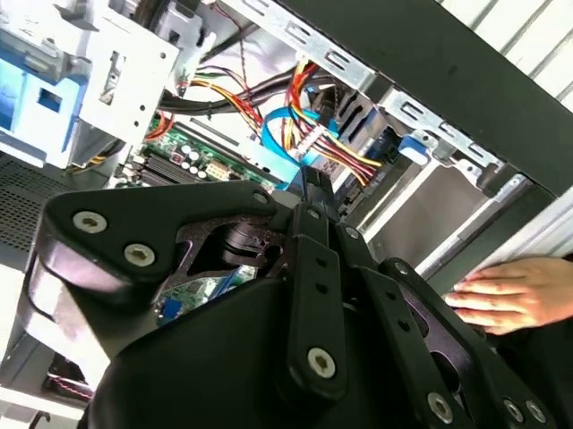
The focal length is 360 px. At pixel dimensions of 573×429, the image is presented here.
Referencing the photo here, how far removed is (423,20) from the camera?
15.3cm

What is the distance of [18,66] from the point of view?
0.167 meters

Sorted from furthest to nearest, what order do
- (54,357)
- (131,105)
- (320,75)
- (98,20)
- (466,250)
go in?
1. (54,357)
2. (320,75)
3. (466,250)
4. (131,105)
5. (98,20)

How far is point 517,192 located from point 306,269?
0.573 ft

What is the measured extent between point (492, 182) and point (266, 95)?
17.3 centimetres

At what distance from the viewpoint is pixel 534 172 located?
19.3 centimetres

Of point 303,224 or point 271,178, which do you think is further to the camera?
point 271,178

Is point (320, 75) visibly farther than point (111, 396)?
Yes

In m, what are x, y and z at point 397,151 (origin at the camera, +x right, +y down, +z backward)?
(0.066, -0.036, -0.208)

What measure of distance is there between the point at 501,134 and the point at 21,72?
24.0cm

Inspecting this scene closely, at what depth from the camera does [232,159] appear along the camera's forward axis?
0.363m

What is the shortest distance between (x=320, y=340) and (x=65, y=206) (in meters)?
0.058

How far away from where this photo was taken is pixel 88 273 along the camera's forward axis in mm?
67

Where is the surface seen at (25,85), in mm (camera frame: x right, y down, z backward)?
(-127, -62, -171)

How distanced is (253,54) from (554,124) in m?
0.237

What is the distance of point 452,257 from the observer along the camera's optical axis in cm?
22.6

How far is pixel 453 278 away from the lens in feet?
0.767

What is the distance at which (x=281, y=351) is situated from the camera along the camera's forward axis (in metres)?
0.067

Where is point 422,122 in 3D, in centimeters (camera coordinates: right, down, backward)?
(7.1, -4.7, -18.3)

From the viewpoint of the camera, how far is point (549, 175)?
193mm

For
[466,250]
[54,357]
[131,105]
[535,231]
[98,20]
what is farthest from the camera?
[535,231]

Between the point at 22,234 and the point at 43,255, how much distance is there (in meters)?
0.267
